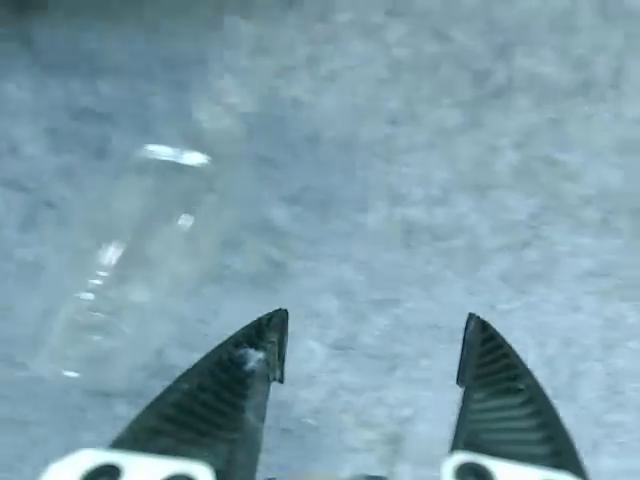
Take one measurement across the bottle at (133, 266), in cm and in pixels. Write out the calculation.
Real size ≈ 5.0 cm
Opposite edges: (64, 249), (195, 283)
Size in the image = √((195 − 64)² + (283 − 249)²) = 135 px
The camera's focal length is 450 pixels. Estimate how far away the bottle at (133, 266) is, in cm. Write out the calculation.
Distance = focal length × real size ÷ size in the image = 450 × 5.0 ÷ 135 = 16.7 cm
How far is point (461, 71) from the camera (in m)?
0.146
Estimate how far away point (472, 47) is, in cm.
14.4
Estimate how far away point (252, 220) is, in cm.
16.3
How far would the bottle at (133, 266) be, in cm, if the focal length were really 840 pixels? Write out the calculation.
Distance = focal length × real size ÷ size in the image = 840 × 5.0 ÷ 135 = 31.1 cm
